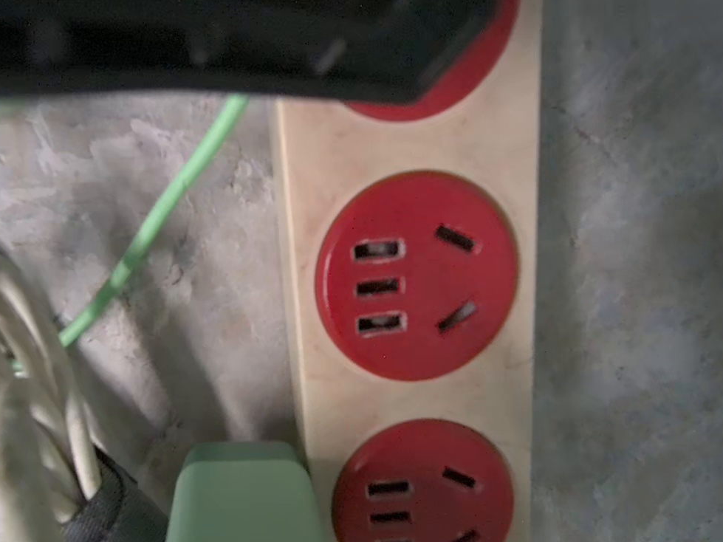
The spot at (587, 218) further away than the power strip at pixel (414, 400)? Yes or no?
yes
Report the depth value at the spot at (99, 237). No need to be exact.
11 centimetres
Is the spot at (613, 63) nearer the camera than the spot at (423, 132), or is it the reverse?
the spot at (423, 132)
